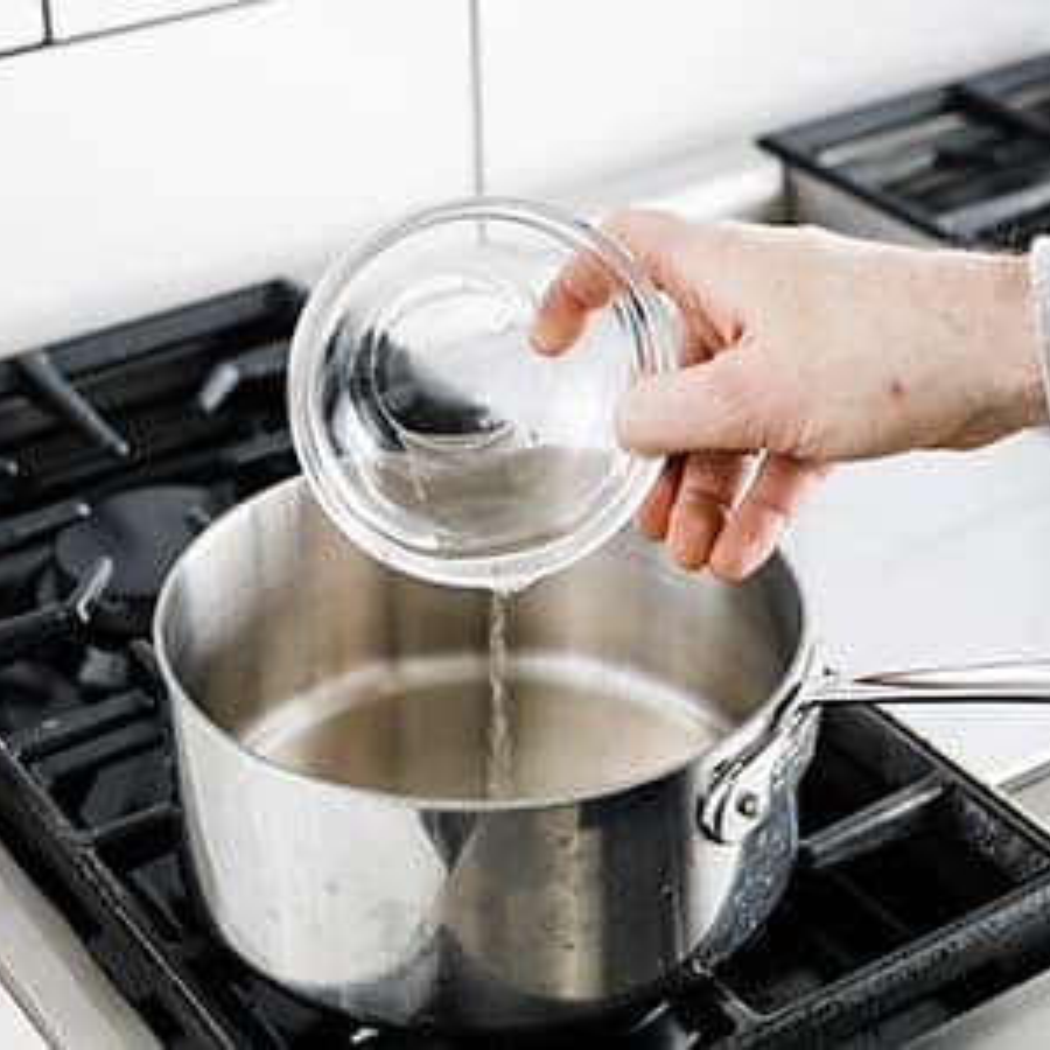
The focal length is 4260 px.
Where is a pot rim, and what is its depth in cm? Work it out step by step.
Location: (474, 806)
Edges: (152, 645), (768, 722)
Size in the image = √((768 − 152)² + (722 − 645)²) = 621 px
Real size ≈ 16.6 cm
Distance = focal length × real size / size in the image = 4260 × 16.6 / 621 = 113.9 cm
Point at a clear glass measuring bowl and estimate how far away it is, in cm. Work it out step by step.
Location: (474, 393)
Edges: (432, 579), (516, 201)
Size in the image = √((516 − 432)² + (579 − 201)²) = 387 px
Real size ≈ 11.6 cm
Distance = focal length × real size / size in the image = 4260 × 11.6 / 387 = 127.7 cm
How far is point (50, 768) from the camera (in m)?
1.278
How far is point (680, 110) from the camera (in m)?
1.662
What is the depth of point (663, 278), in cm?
123.7
